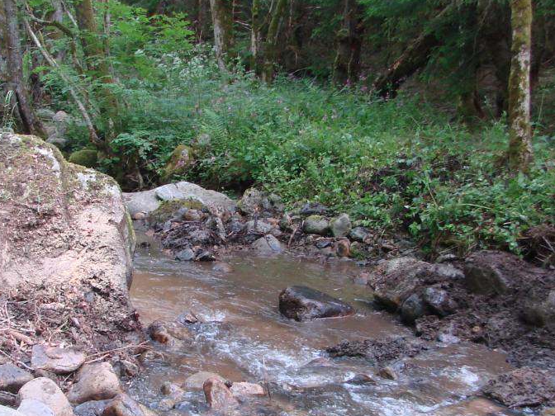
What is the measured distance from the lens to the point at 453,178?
1016cm

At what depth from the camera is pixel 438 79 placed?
54.1 ft

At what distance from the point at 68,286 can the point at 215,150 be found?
287 inches

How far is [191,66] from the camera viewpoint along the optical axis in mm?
15353

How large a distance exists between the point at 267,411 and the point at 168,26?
34.4 feet

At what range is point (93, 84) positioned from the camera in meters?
13.5

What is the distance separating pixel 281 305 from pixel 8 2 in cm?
822

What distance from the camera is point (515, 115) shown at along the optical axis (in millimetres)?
9484

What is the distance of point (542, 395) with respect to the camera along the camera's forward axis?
5634 mm

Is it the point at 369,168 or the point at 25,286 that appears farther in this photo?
the point at 369,168

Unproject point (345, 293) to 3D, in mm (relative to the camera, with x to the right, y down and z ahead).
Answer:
(786, 997, 8609)

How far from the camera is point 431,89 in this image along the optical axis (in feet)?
56.4

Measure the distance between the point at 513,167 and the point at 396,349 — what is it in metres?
3.72

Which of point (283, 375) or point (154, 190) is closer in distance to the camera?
point (283, 375)

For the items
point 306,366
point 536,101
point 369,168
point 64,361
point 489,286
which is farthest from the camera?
point 536,101

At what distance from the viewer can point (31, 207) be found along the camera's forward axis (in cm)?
642

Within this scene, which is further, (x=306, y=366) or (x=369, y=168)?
(x=369, y=168)

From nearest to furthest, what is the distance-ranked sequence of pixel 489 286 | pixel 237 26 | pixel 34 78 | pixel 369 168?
pixel 489 286, pixel 369 168, pixel 34 78, pixel 237 26

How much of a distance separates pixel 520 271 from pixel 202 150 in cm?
700

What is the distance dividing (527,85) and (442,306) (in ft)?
11.3

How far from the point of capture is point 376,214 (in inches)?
414

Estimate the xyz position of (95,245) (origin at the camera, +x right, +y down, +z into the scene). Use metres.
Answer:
(-1.61, 0.33, 6.48)

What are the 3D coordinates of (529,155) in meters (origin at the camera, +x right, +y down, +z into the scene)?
(3.10, -0.63, 9.38)
